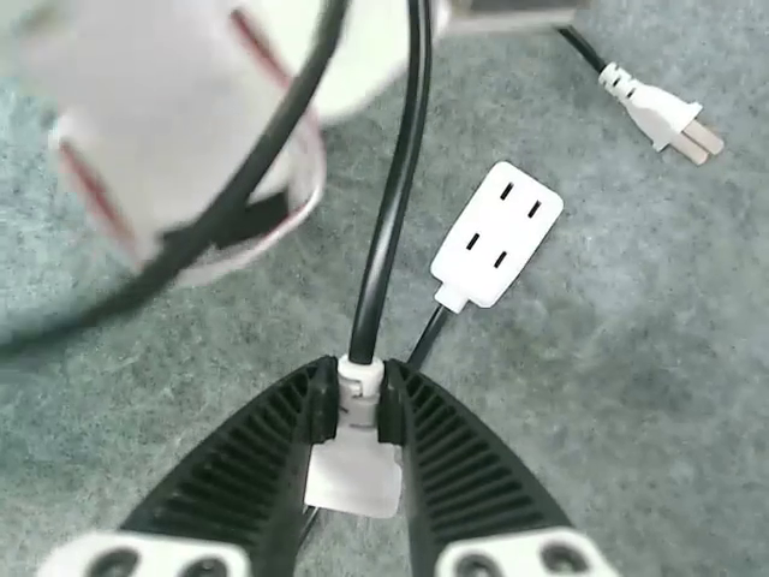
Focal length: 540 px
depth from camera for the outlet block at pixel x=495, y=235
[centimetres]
19.9cm
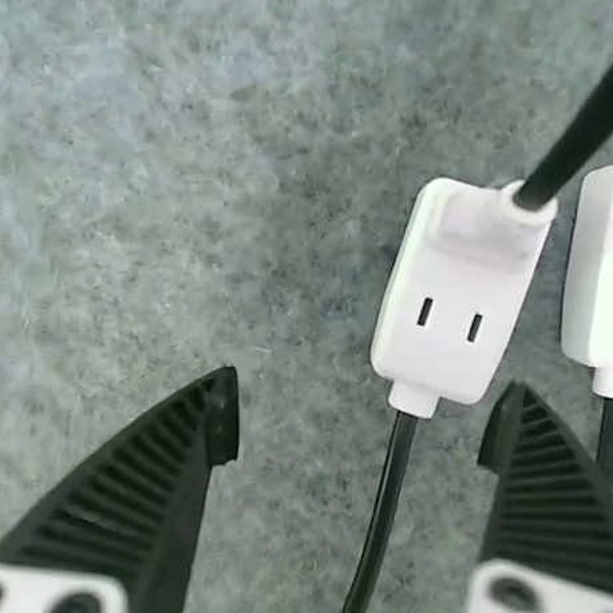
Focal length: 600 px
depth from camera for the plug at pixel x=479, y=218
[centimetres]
12.3cm
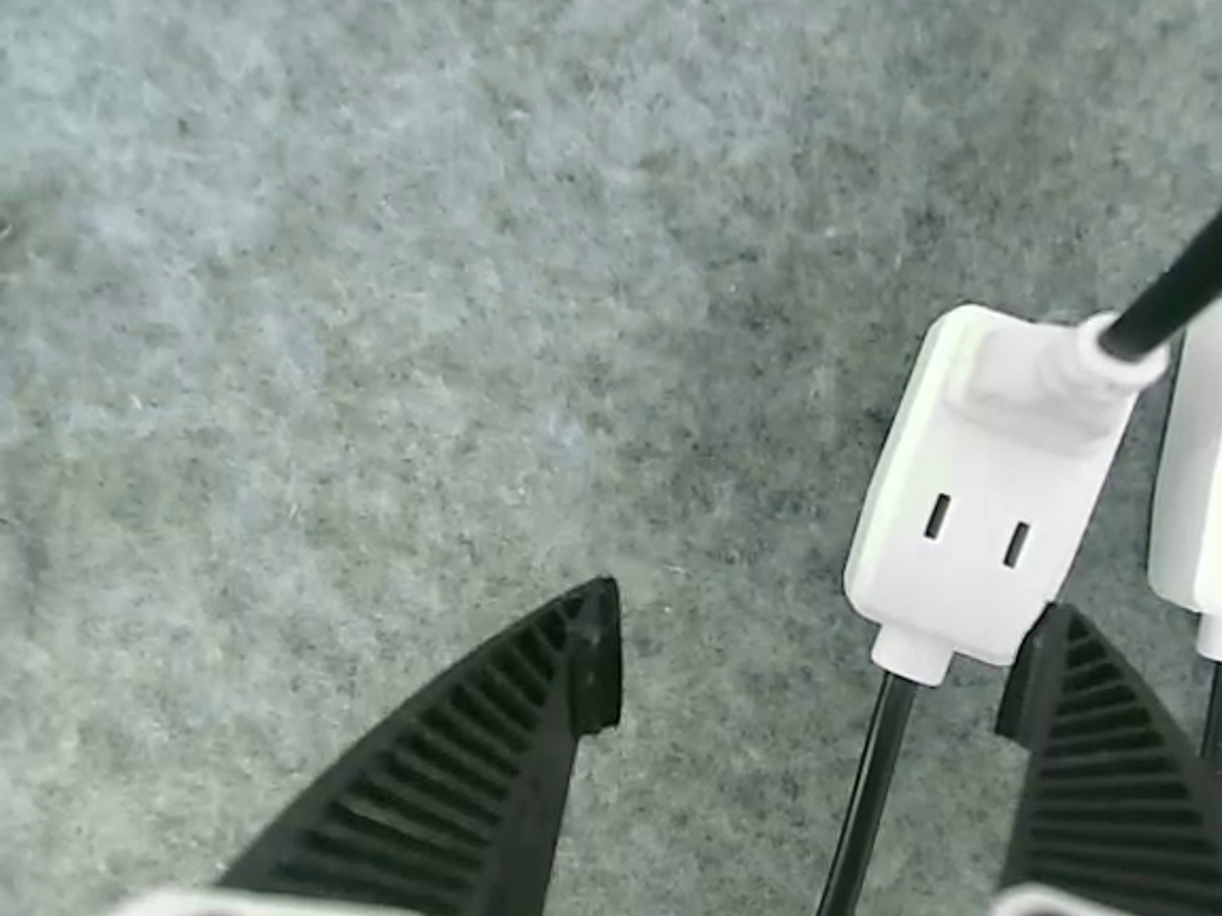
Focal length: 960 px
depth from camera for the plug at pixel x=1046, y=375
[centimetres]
11.8cm
